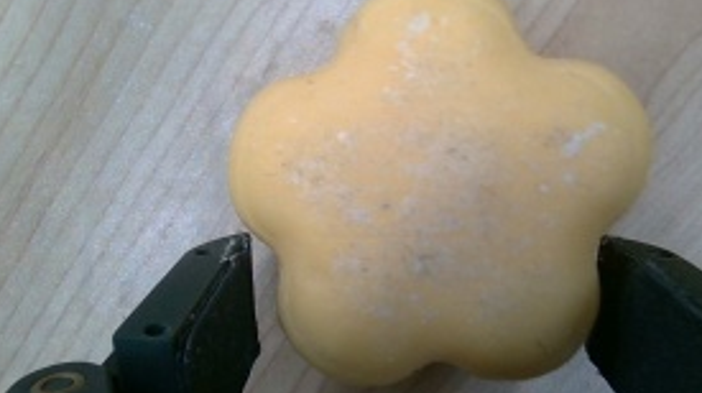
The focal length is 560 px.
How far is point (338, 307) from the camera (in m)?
0.089
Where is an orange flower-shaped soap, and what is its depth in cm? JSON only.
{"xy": [440, 177], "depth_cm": 7.3}
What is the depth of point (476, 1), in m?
0.073
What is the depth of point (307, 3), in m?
0.107
